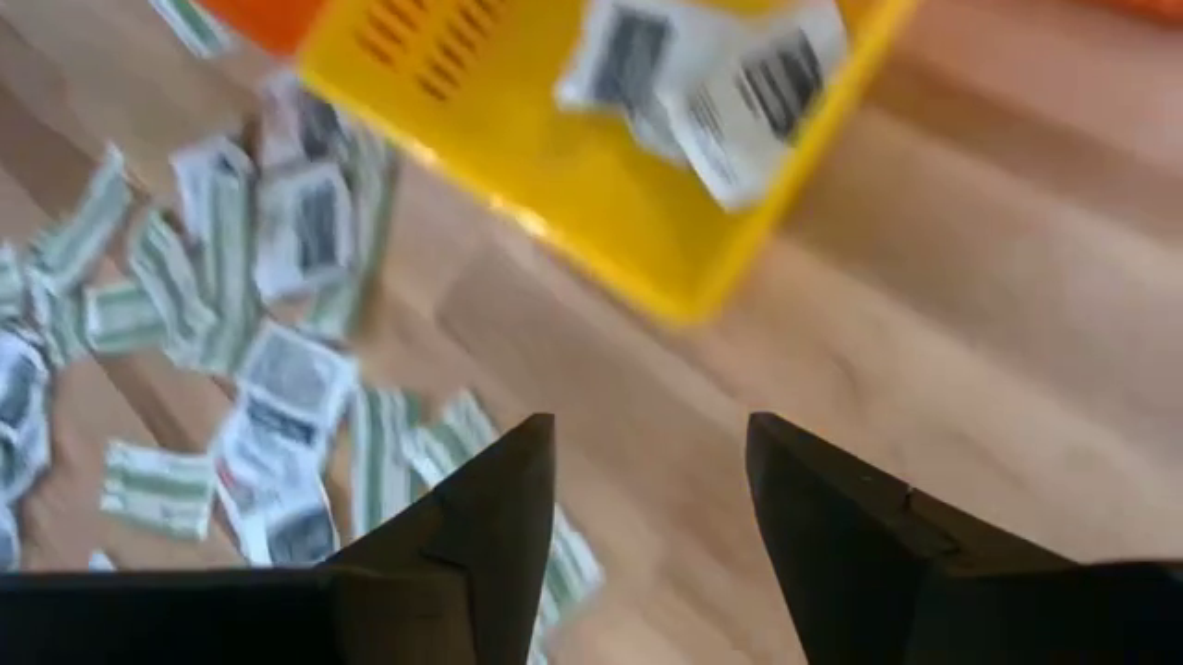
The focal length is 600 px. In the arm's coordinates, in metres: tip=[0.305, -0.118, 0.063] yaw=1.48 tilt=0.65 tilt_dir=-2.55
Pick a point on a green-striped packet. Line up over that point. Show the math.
Green-striped packet: pixel (124, 322)
Where the gripper would land: (745, 427)
Error right in the image ≈ -0.297 m
Error up in the image ≈ 0.046 m
Image right, in the arm's axes = (cos(yaw), sin(yaw)) = (cos(1.48), sin(1.48)) = (0.091, 0.996)
Image up, in the arm's axes = (-sin(yaw), cos(yaw)) = (-0.996, 0.091)
Move = error right * image right + error up * image up = -0.297 * (0.091, 0.996) + 0.046 * (-0.996, 0.091) = (-0.073, -0.292) m
Goal = tip + move = (0.305, -0.118) + (-0.073, -0.292) = (0.232, -0.410) m
Distance to move = sqrt((-0.073)^2 + (-0.292)^2) = 0.301 m
Lined up before the move (within 0.02 m)? 0.301 >= 0.02, so no
